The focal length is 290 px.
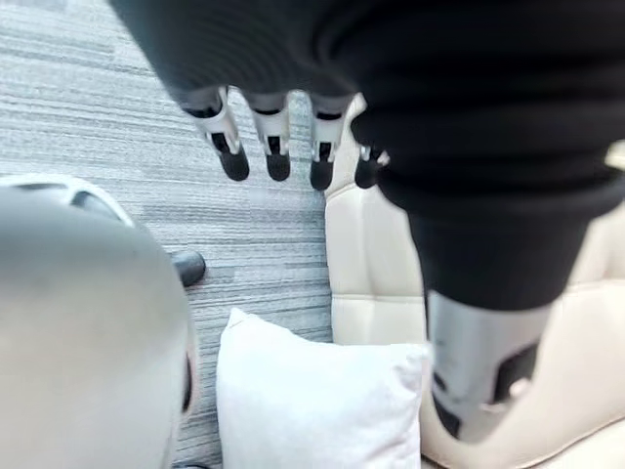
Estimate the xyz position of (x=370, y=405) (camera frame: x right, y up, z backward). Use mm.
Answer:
(46, -147, -269)

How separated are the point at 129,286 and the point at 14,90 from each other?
0.590m

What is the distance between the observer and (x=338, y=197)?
59.6 centimetres

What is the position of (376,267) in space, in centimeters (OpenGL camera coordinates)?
(8.4, -3.5, -44.2)

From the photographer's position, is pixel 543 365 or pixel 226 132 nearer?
pixel 226 132

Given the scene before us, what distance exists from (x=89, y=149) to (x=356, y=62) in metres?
0.597

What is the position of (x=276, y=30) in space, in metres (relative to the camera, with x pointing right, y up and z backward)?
(-0.008, 0.040, -0.056)

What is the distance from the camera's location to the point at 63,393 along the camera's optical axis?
0.309 ft

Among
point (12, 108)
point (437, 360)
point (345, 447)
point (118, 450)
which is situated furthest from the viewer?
point (12, 108)

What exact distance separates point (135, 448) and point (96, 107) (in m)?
0.582

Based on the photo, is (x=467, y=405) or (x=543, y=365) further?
(x=543, y=365)

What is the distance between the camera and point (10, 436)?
81 mm

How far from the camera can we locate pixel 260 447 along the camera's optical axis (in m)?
0.358

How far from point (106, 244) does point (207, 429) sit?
1.633 ft

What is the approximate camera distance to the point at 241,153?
6.03 inches

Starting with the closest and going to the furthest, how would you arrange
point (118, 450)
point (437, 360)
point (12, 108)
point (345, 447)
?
point (437, 360) < point (118, 450) < point (345, 447) < point (12, 108)

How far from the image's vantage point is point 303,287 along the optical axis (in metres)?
0.608

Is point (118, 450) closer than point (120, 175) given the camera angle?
Yes

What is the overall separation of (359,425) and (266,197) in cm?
44.9

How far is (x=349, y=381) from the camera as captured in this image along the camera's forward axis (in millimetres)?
296

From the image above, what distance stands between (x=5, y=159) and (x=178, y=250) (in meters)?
0.282

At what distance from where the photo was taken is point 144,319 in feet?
0.417

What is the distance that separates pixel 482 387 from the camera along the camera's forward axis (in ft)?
0.210
